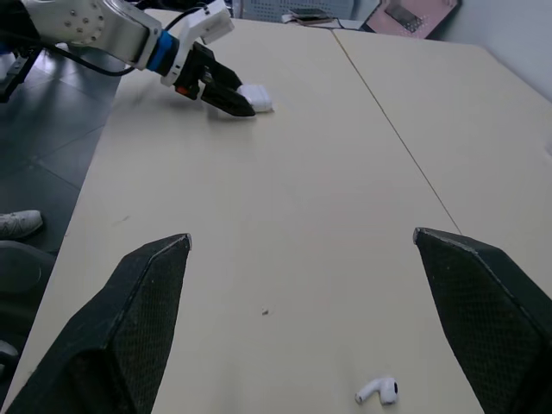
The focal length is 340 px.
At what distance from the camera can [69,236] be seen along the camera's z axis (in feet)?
0.943

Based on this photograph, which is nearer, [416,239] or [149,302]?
[149,302]

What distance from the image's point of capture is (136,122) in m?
0.402

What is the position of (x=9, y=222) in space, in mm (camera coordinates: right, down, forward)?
(-747, 38, 922)

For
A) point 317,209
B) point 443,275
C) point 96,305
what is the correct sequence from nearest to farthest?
point 96,305 → point 443,275 → point 317,209

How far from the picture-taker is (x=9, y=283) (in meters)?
0.381

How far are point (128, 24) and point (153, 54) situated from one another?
3.8cm

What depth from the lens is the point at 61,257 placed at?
10.76 inches

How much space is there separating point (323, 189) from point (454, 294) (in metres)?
0.302

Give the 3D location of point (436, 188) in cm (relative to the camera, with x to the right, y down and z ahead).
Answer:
(19.8, -2.5, 41.5)

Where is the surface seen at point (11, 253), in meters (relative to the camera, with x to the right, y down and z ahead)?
(-0.323, 0.054, 0.402)

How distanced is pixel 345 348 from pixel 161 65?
360 millimetres

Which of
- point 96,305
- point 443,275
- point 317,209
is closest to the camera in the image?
point 96,305

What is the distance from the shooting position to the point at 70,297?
0.253 m

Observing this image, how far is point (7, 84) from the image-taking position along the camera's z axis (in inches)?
44.38

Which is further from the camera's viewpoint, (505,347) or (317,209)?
(317,209)

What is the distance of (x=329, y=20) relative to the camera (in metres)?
1.113

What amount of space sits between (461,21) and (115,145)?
0.987m

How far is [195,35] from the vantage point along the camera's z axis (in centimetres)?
38.4

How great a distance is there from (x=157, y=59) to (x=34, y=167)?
0.977m

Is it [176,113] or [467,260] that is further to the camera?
[176,113]

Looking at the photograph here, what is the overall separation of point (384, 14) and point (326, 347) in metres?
1.183

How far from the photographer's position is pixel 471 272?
0.245 feet
